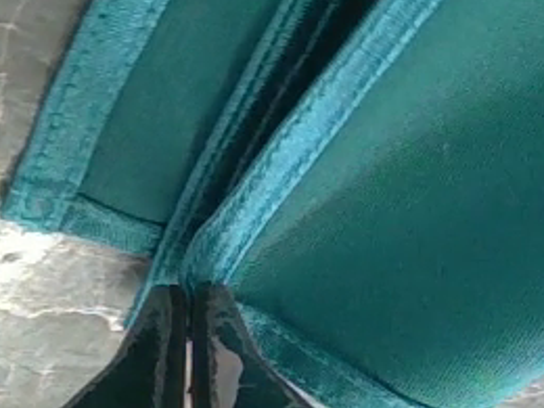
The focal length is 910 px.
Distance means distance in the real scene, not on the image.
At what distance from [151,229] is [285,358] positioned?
0.04m

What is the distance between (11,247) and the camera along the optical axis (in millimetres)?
147

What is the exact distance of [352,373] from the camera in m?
0.18

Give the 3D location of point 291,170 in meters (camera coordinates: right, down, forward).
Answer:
(0.003, -0.005, 0.141)

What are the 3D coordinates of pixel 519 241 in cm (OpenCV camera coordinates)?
(4.4, 0.7, 16.6)

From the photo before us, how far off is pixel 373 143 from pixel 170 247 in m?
0.04

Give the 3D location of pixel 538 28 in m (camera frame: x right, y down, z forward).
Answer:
(0.039, -0.026, 0.136)

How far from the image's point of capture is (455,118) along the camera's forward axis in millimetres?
147

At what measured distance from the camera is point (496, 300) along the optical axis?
17.4cm

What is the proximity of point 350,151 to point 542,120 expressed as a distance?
0.03m

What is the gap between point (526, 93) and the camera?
146 millimetres

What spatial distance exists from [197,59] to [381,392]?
0.09 meters

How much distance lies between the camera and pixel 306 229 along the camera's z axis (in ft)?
0.52

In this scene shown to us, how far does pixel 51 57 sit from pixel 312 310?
77 millimetres

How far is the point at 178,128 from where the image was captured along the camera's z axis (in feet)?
0.44

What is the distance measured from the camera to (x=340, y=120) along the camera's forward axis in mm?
136

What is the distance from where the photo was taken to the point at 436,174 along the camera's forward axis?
0.15 metres
